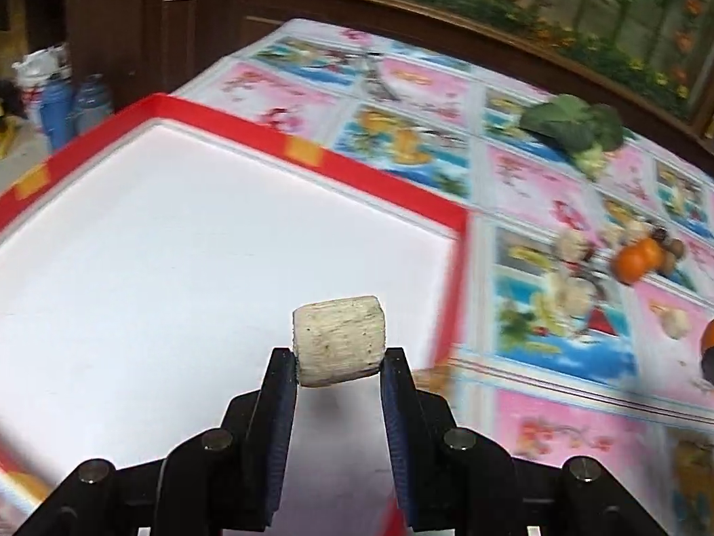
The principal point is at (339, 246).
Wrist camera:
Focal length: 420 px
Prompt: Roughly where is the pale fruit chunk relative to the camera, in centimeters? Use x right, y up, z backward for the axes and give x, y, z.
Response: 0.1, -2.6, -12.0

